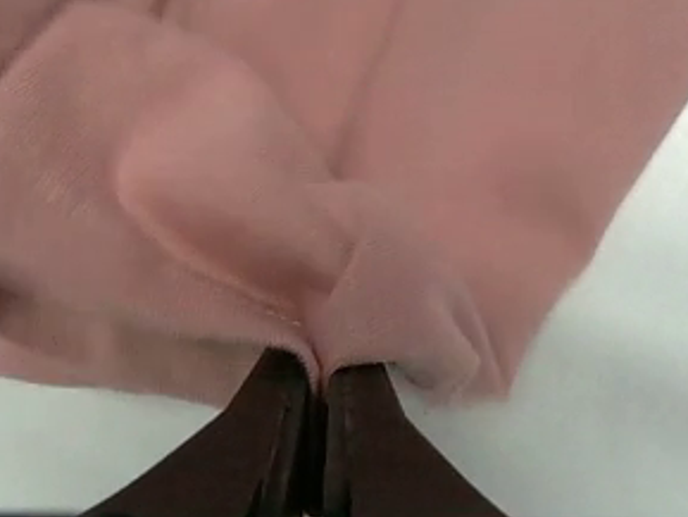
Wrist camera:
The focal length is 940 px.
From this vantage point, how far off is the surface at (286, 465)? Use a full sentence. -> Measured from the camera, the surface at (286, 465) is 9.3 cm away.
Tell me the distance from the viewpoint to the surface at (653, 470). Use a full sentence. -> From where the picture was taken, the surface at (653, 470) is about 18.8 cm away.
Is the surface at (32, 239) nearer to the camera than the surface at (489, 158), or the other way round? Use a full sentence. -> Between the surface at (489, 158) and the surface at (32, 239), the one closer to the camera is the surface at (32, 239).
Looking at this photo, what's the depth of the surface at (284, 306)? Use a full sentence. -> The camera is separated from the surface at (284, 306) by 13.5 cm.
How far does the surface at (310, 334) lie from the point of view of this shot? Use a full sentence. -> From the look of it, the surface at (310, 334) is 13.2 cm from the camera.
